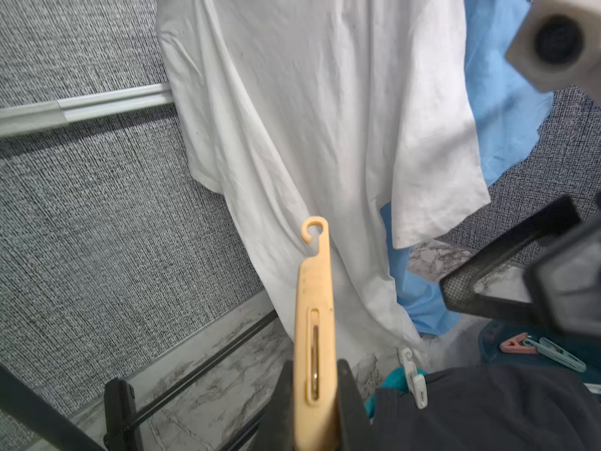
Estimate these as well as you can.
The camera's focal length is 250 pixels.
- Quick one: depth of the spot at 89,45? In cm, please.
- Approximately 41.2 cm.
- I'd like to know the distance between the spot at 89,45 and the spot at 346,226. In cm, please.
- They're about 48.1 cm apart.
- Which one's further back, the spot at 160,355 or the spot at 266,247?
- The farther one is the spot at 160,355.
- Which one is more in the foreground, the spot at 359,136 or the spot at 32,250?
- That's the spot at 359,136.
